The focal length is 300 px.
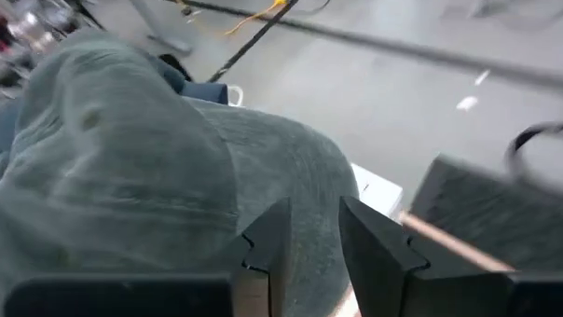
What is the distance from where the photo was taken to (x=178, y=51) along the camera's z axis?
2.451m

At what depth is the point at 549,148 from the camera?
3.653 ft

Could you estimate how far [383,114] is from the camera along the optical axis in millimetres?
1492

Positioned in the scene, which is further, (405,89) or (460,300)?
(405,89)

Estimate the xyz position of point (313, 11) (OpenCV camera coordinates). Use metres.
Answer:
(0.235, -1.072, 2.171)

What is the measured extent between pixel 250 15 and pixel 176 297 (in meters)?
2.690

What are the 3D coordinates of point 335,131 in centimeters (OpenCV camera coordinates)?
(27.5, -13.6, 153.5)

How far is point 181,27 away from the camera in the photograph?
8.861 ft

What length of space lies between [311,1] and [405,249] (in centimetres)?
251.1

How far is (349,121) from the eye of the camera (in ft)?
5.047

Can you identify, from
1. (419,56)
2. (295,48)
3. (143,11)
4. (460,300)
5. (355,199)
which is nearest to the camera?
(460,300)

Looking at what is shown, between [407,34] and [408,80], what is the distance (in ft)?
1.212

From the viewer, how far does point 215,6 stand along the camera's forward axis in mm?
2710

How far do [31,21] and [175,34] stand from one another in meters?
2.500

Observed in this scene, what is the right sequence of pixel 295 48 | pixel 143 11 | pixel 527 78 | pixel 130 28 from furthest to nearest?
pixel 130 28, pixel 143 11, pixel 295 48, pixel 527 78

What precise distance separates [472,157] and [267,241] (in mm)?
1406

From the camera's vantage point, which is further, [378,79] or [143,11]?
[143,11]

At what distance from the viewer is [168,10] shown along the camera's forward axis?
2.981 metres

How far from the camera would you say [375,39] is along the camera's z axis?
180.1 cm

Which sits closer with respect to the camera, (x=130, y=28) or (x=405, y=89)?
(x=405, y=89)

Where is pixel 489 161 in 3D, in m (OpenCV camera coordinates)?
(0.844, 0.013, 1.195)

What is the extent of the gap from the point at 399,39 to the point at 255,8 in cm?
127.6

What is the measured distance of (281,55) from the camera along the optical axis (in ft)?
6.623
